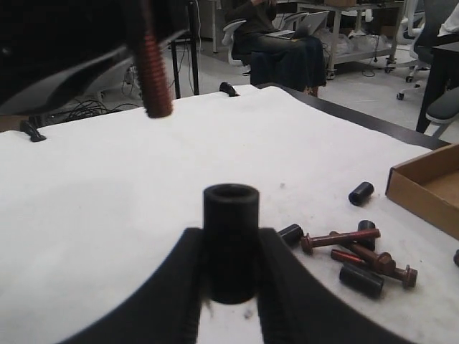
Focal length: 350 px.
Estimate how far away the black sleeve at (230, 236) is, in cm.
10.7
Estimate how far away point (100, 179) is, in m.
0.474
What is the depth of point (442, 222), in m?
0.373
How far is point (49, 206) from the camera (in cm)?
42.0
